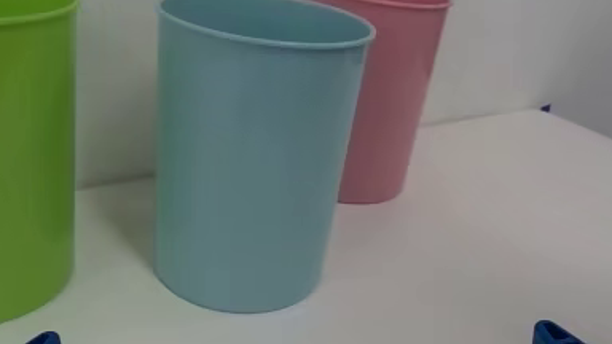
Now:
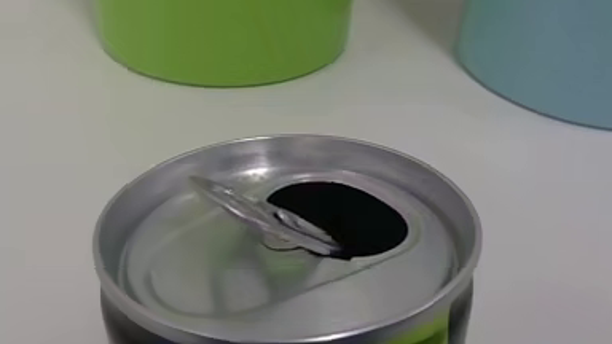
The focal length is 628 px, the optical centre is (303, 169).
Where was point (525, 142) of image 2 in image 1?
[196, 333]
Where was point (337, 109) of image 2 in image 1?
[67, 330]
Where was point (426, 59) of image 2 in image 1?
[133, 272]
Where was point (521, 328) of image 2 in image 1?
out of view
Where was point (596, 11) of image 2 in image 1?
[227, 248]
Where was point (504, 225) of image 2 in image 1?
out of view
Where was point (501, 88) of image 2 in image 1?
[182, 292]
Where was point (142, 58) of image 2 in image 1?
out of view
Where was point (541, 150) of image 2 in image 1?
[206, 338]
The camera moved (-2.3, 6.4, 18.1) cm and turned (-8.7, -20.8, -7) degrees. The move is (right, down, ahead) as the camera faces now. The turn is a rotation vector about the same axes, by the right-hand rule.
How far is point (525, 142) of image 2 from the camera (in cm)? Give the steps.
Match in image 1: (196, 333)
Lens distortion: small
Corrected for the turn = (196, 333) rotated by (8.7, 20.8, 7) degrees = (413, 234)
Shift in x = 413 - 525 = -112 px
Pixels from centre = 413 - 303 = 110 px
Depth = (focal length * move right - pixels from centre * move ahead) / shift = (628 * (-2.3) - 110 * 18.1) / (-112) = (-1444.4 - 1991) / (-112) = -3435.4 / (-112) = 30.7 cm
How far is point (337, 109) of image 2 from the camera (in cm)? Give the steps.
Match in image 1: (67, 330)
Lens distortion: small
Corrected for the turn = (67, 330) rotated by (8.7, 20.8, 7) degrees = (297, 210)
Shift in y = 210 - 109 = 101 px
Pixels from centre = 210 - 169 = 41 px
Depth = (focal length * move down - pixels from centre * move ahead) / shift = (628 * 6.4 - 41 * 18.1) / 101 = (4019.2 - 742.1) / 101 = 3277.1 / 101 = 32.4 cm
